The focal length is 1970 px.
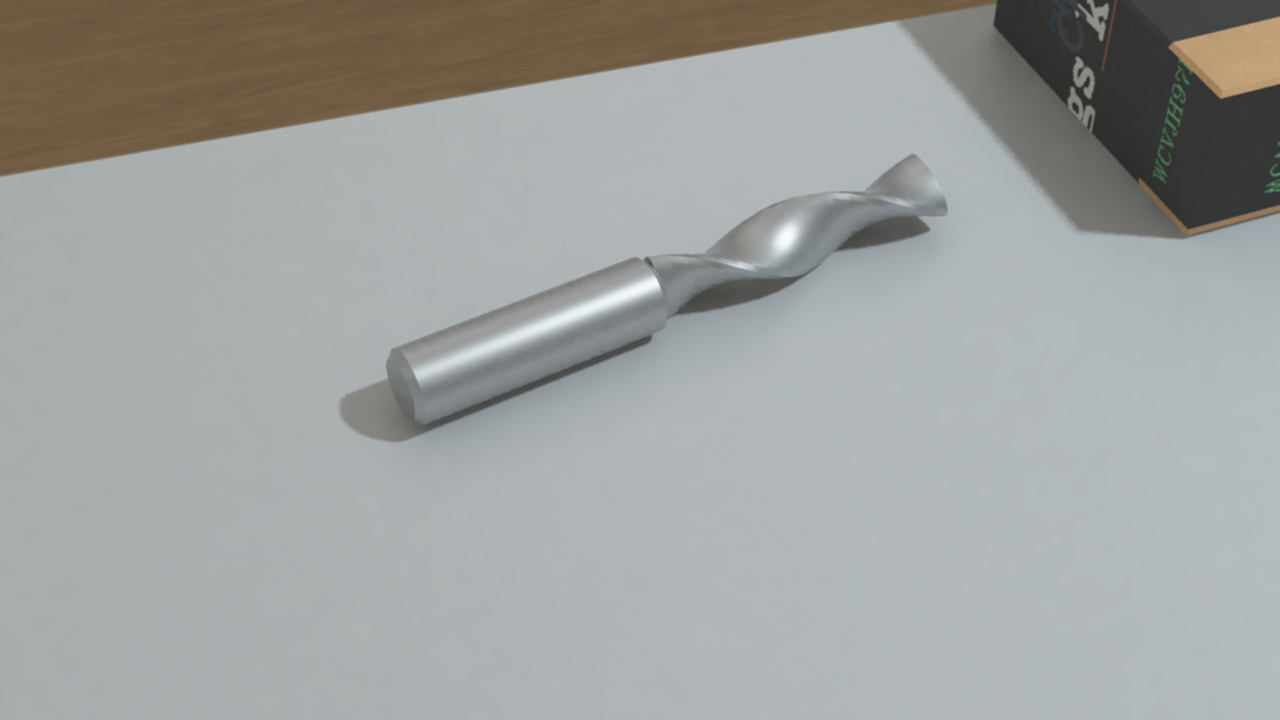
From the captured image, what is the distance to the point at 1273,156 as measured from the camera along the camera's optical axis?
33.2 centimetres

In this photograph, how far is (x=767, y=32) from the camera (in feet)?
6.29

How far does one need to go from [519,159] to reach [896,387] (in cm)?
8.6

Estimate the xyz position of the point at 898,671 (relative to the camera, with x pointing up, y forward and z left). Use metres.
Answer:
(-0.043, 0.271, -0.036)

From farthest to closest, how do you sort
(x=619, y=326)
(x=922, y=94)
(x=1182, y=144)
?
(x=922, y=94)
(x=1182, y=144)
(x=619, y=326)

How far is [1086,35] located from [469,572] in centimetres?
15.3

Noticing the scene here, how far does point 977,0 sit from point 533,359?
172.9 centimetres

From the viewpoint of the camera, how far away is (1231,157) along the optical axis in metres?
0.33

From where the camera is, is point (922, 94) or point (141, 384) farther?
point (922, 94)

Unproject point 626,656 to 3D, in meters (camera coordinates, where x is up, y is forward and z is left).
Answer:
(-0.041, 0.272, 0.002)

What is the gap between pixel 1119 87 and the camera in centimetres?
34.6

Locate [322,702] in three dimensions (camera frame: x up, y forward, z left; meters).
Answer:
(-0.046, 0.267, 0.043)

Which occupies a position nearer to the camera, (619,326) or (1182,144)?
(619,326)

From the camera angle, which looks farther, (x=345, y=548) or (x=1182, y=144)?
(x=1182, y=144)

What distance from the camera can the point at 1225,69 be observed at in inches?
12.67

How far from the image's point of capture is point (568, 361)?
30.8 centimetres

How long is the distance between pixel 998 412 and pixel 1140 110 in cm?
6.9

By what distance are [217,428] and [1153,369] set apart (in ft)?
0.48

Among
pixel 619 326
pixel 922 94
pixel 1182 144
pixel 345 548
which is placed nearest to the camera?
pixel 345 548

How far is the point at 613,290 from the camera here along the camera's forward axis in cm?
31.0

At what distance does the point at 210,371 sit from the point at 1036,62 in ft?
0.54

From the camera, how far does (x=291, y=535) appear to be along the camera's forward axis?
28.9 centimetres

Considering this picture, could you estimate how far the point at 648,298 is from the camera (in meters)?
0.31
